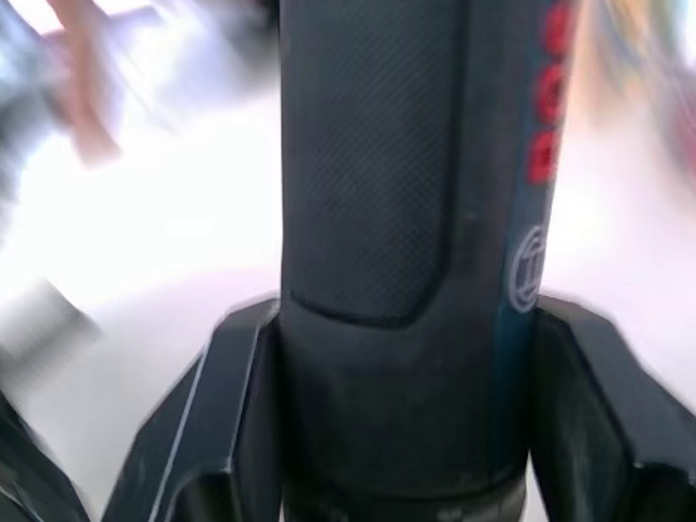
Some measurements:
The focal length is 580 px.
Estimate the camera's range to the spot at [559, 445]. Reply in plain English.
The camera sees the spot at [559, 445] at a depth of 7.1 centimetres.

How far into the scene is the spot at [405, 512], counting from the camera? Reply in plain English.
The spot at [405, 512] is at a depth of 7.5 centimetres.

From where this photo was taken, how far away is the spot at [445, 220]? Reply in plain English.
The z-distance from the camera to the spot at [445, 220] is 6.4 centimetres.

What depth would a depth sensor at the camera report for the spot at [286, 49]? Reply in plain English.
In camera coordinates, the spot at [286, 49] has a depth of 6.9 centimetres.

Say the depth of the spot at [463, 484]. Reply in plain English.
The spot at [463, 484] lies at roughly 7.4 centimetres from the camera.

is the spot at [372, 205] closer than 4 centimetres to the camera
No.

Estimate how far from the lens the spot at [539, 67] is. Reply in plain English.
The depth of the spot at [539, 67] is 6.2 centimetres.

